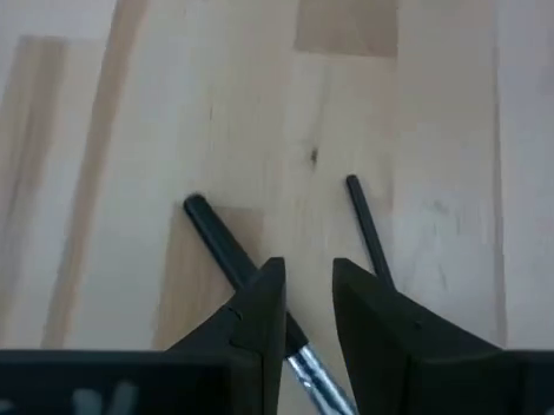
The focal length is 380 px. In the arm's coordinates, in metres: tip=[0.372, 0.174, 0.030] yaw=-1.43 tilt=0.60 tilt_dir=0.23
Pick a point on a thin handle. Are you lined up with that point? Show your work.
Thin handle: at (368, 239)
Going straight down, the gripper lands at: (305, 276)
Error right in the image: about 0.024 m
Error up in the image: about 0.015 m
Image right, in the arm's axes = (cos(yaw), sin(yaw)) = (cos(-1.43), sin(-1.43)) = (0.140, -0.990)
Image up, in the arm's axes = (-sin(yaw), cos(yaw)) = (0.990, 0.140)
Move = error right * image right + error up * image up = 0.024 * (0.140, -0.990) + 0.015 * (0.990, 0.140) = (0.018, -0.022) m
New position = tip + move = (0.372, 0.174) + (0.018, -0.022) = (0.390, 0.152) m
Distance to move = sqrt(0.018^2 + (-0.022)^2) = 0.028 m
Lined up (within 0.02 m)? 0.028 >= 0.02, so no
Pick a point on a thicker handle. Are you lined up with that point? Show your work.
Thicker handle: at (237, 261)
Going straight down, the gripper lands at: (305, 276)
Error right in the image: about -0.025 m
Error up in the image: about 0.006 m
Image right, in the arm's axes = (cos(yaw), sin(yaw)) = (cos(-1.43), sin(-1.43)) = (0.140, -0.990)
Image up, in the arm's axes = (-sin(yaw), cos(yaw)) = (0.990, 0.140)
Move = error right * image right + error up * image up = -0.025 * (0.140, -0.990) + 0.006 * (0.990, 0.140) = (0.002, 0.026) m
New position = tip + move = (0.372, 0.174) + (0.002, 0.026) = (0.374, 0.200) m
Distance to move = sqrt(0.002^2 + 0.026^2) = 0.026 m
Lined up (within 0.02 m)? 0.026 >= 0.02, so no
